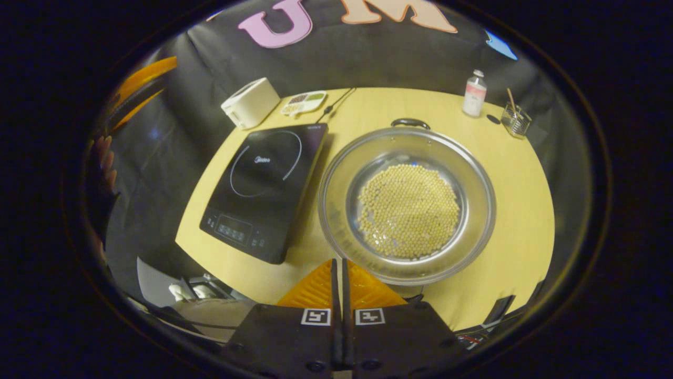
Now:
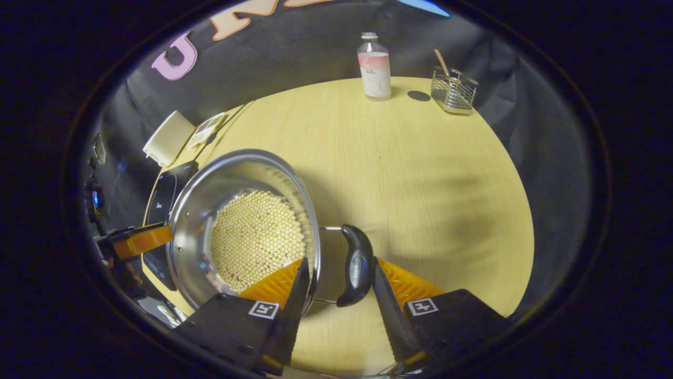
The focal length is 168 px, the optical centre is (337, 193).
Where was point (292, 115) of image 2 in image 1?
[412, 112]
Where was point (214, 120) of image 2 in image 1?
[313, 96]
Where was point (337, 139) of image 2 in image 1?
[456, 139]
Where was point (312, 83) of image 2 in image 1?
[413, 88]
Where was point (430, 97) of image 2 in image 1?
[500, 121]
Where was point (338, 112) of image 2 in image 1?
[449, 119]
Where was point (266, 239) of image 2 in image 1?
[427, 198]
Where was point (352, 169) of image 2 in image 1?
hidden
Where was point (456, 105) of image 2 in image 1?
[517, 131]
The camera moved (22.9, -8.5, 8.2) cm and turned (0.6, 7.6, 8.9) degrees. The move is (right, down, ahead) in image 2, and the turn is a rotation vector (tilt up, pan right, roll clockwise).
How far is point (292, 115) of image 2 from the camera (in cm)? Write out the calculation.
Match in image 1: (412, 112)
Lens distortion: too large to triangulate
Depth ≈ 35.3 cm
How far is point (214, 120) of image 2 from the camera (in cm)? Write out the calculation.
Match in image 1: (313, 96)
Lens distortion: too large to triangulate
Depth ≈ 44.0 cm
